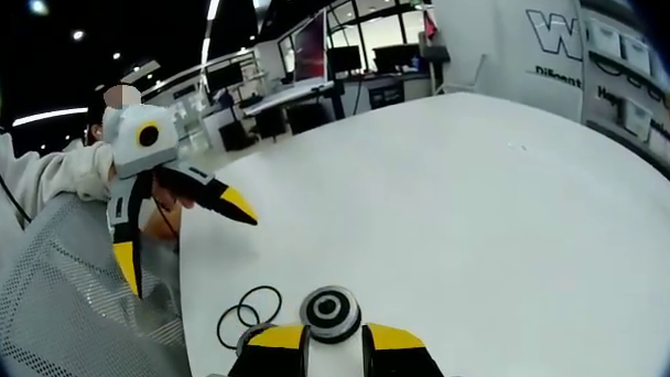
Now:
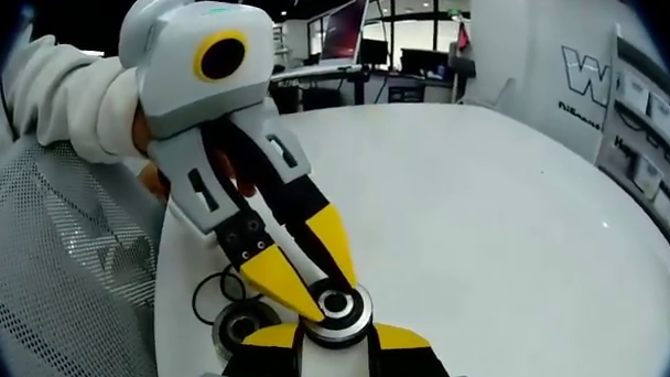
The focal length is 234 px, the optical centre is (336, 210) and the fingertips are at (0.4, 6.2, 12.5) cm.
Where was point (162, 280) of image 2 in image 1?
[188, 316]
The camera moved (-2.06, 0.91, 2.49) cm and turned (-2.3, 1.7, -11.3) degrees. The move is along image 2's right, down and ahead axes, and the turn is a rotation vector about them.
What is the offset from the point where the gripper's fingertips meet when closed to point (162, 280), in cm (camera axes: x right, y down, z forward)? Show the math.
Same point in image 1: (188, 316)
Lens distortion: too large to triangulate
Estimated depth ≈ 14.9 cm
Right of the camera ≈ -14.5 cm
Down from the camera ≈ 5.8 cm
From the fingertips = (right, down, depth) - fingertips = (-14.5, 5.8, 14.9) - (0.4, 6.2, 12.5) = (-14.9, -0.4, 2.4) cm
Is that point where the fingertips would close? no
